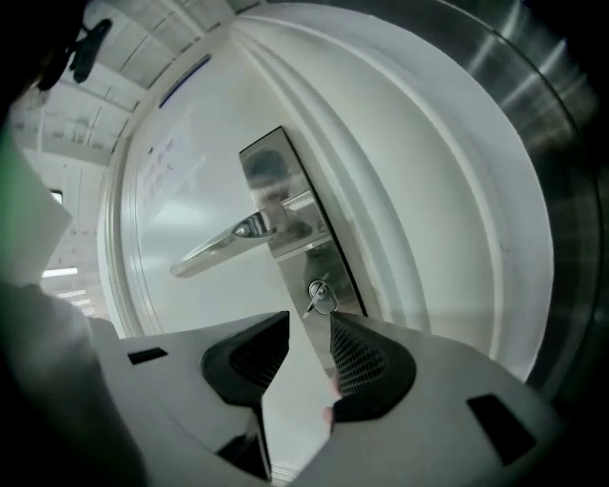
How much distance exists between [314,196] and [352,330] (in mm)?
122

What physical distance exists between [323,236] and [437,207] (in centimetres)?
10.0

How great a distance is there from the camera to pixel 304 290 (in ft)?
0.487

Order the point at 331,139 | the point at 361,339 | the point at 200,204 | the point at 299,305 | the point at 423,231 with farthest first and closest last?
the point at 200,204
the point at 299,305
the point at 331,139
the point at 423,231
the point at 361,339

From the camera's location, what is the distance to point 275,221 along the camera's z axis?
10.0cm

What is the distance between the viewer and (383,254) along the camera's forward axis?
107mm

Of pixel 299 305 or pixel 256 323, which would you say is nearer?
pixel 256 323

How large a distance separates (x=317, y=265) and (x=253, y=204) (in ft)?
0.355

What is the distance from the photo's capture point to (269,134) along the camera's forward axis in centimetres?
15.8

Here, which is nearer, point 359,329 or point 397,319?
point 359,329

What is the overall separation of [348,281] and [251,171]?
173 mm

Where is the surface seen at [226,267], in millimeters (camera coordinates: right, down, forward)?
(-110, 35, 183)

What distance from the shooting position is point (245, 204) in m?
0.172

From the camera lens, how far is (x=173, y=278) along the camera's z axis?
0.220m

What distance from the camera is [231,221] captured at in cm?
17.8

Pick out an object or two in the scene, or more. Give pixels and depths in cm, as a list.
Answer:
- lock plate [286, 196]: 15.2 cm
- key [316, 297]: 14.5 cm
- lever handle [223, 243]: 9.9 cm

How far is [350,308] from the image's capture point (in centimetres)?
13.5

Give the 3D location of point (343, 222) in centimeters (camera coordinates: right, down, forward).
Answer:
(3.9, -2.1, 14.2)
